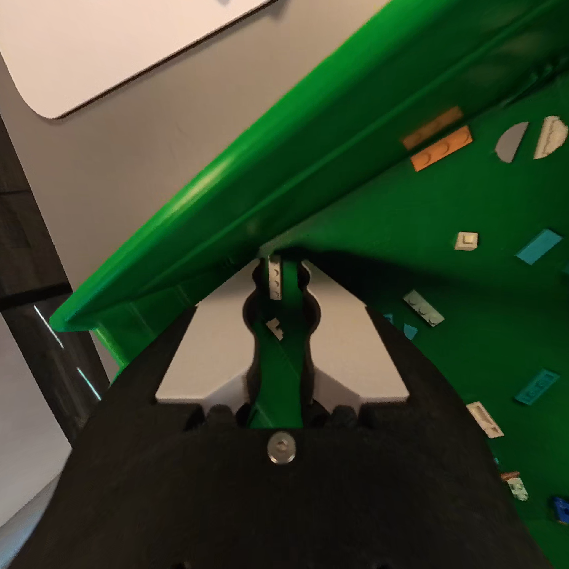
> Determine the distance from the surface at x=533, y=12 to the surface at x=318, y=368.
9.7 centimeters
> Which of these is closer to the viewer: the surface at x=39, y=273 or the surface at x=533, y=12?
The surface at x=533, y=12
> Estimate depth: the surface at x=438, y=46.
4.7 centimeters
